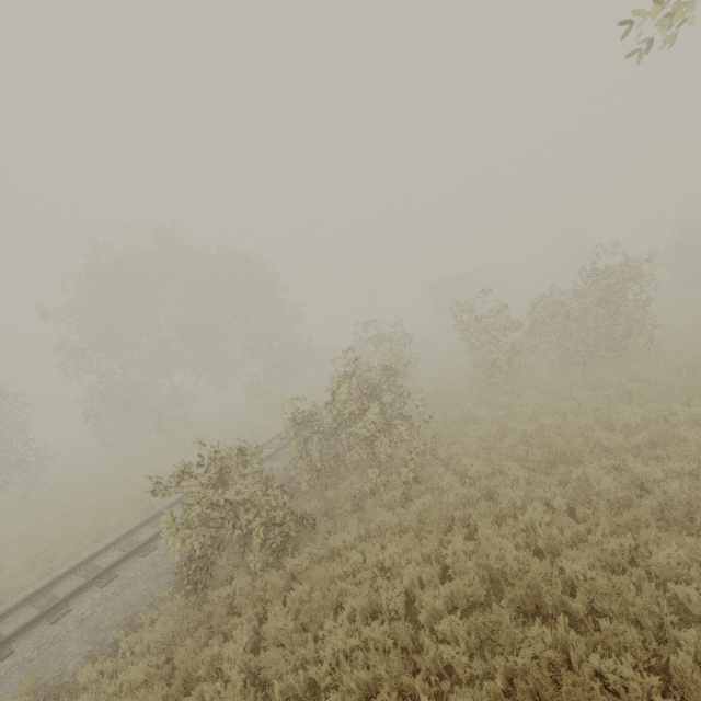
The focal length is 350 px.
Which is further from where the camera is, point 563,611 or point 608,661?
point 563,611

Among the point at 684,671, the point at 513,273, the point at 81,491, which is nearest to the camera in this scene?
the point at 684,671

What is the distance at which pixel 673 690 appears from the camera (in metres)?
3.88

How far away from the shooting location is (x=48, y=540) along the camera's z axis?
1508 centimetres

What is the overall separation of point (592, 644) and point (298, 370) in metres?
24.5

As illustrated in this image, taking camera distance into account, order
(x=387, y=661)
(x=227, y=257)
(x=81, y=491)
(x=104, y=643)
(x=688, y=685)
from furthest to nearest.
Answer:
(x=227, y=257), (x=81, y=491), (x=104, y=643), (x=387, y=661), (x=688, y=685)

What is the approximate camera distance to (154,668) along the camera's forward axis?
638 cm

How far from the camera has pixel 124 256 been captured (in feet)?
74.9

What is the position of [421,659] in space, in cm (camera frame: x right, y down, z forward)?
(107, 468, 530)

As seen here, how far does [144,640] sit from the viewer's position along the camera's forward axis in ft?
22.6

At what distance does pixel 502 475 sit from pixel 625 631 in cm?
417

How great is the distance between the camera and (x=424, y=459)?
36.5 ft

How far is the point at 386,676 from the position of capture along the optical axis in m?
4.98

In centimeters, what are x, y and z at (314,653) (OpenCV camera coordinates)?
(-59, 501, 580)

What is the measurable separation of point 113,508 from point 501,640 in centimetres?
1564

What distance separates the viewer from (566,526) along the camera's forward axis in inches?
262

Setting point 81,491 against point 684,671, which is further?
point 81,491

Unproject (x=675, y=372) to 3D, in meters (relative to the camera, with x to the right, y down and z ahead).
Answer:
(10.66, 0.74, 11.51)

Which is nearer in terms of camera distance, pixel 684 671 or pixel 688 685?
pixel 688 685

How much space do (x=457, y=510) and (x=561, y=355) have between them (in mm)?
11154

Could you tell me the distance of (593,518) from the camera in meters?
6.63

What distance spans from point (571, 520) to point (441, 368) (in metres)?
14.0
